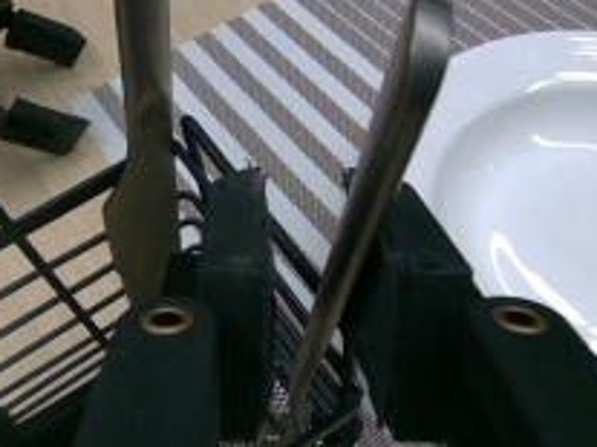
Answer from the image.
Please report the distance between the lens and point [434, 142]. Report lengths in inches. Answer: 11.2 in.
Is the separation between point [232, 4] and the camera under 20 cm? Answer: No.
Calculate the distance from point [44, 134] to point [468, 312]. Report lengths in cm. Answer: 26.6 cm.
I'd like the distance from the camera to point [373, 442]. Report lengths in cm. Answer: 24.6 cm.
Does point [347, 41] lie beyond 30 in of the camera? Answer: No.
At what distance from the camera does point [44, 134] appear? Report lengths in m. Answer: 0.293 m.
